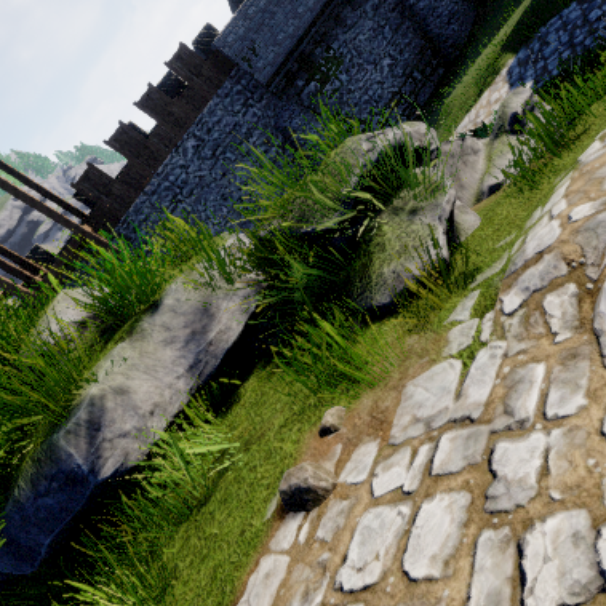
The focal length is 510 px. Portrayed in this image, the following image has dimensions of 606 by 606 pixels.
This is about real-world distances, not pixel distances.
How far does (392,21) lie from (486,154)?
751 inches

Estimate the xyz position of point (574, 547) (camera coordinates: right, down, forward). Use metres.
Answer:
(0.78, 0.69, 1.49)

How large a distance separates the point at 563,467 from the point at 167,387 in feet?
10.3

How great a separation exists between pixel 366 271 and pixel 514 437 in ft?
7.21

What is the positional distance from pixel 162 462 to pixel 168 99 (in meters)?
19.4

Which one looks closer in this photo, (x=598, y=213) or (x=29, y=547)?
(x=598, y=213)

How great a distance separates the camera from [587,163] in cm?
302

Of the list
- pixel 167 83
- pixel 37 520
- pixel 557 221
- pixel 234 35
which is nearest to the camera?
pixel 557 221

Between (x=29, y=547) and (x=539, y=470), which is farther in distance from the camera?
(x=29, y=547)

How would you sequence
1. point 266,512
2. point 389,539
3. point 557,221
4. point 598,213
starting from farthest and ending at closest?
1. point 266,512
2. point 557,221
3. point 598,213
4. point 389,539

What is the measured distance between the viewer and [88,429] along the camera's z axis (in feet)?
12.9

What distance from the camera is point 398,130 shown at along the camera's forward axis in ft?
14.4

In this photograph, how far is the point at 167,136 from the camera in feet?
67.4

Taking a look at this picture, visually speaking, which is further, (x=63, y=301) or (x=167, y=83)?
(x=167, y=83)

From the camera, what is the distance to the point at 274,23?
65.8ft

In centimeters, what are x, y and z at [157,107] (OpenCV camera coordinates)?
(-577, -788, 2020)

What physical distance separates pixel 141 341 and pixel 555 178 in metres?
3.57

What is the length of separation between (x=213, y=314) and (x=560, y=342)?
2959 mm

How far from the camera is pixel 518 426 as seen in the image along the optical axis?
2.04 metres

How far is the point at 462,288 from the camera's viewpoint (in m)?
3.39

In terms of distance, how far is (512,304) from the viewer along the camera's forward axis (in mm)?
2588

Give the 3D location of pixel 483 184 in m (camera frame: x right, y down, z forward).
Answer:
(2.07, -1.36, 5.55)

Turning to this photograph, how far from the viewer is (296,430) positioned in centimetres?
341
